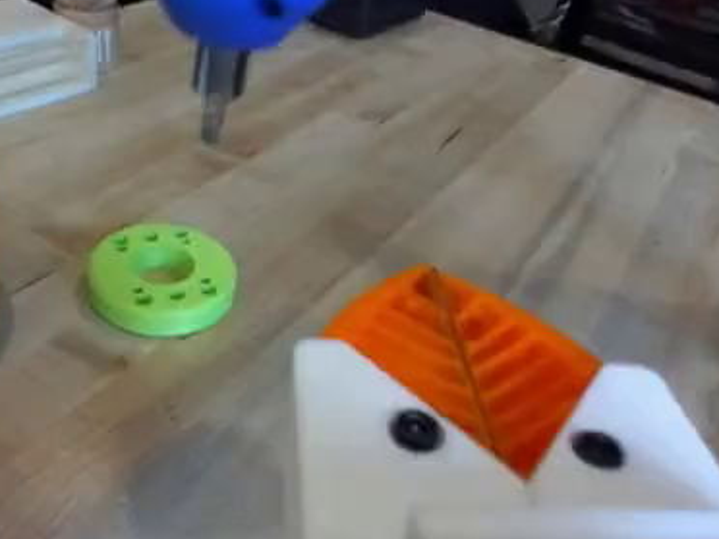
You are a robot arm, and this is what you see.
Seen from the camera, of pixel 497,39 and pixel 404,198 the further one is pixel 497,39.
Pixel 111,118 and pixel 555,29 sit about 1564 mm from each other.
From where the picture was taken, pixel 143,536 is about 295 mm away.
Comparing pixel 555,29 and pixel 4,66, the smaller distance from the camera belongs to pixel 4,66.
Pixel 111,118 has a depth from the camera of 582 mm.
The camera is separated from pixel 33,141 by 530 mm.
